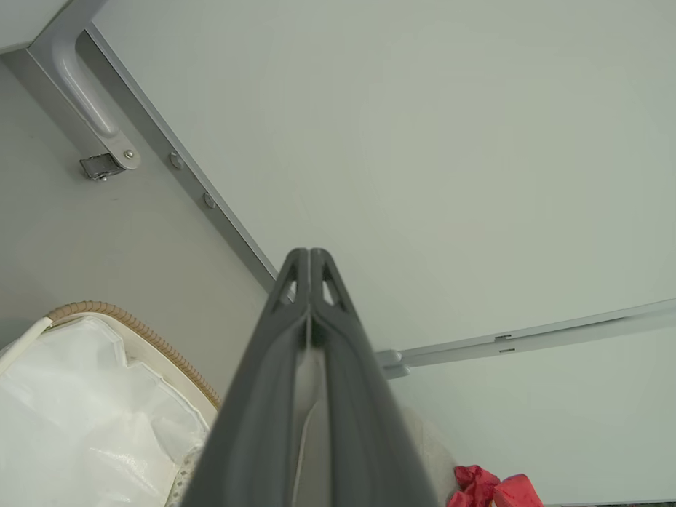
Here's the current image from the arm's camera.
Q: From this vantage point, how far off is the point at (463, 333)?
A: ~35.0 inches
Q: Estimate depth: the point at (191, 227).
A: ~28.1 inches
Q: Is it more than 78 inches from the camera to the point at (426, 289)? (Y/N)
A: N
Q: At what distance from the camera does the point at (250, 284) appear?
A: ~33.2 inches
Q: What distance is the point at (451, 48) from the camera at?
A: ~19.8 inches
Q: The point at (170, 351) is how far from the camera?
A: ~16.5 inches
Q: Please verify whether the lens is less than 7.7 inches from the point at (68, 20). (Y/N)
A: N
